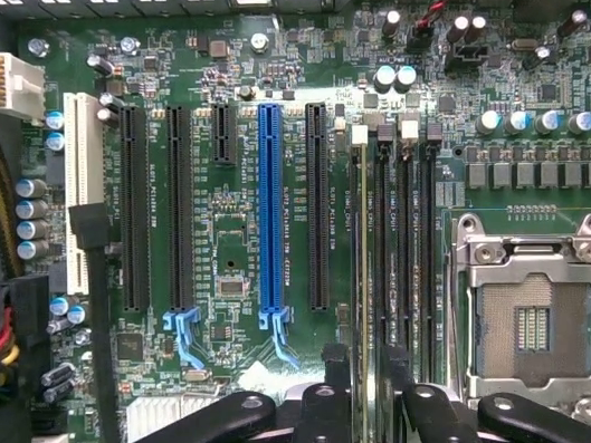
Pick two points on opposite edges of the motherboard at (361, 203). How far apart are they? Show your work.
Real size ≈ 17.2 cm
Edge pixels: (350, 7), (373, 392)
Size in the image = √((373 - 350)² + (392 - 7)²) = 386 px
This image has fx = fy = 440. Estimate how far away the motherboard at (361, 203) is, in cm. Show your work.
Distance from the camera = focal length · real size / size in the image = 440 · 17.2 / 386 = 19.6 cm
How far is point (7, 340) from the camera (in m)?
0.16
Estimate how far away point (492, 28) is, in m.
0.20
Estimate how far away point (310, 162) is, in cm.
19.3
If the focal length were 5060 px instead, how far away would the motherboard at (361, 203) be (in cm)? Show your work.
Distance from the camera = focal length · real size / size in the image = 5060 · 17.2 / 386 = 225.5 cm
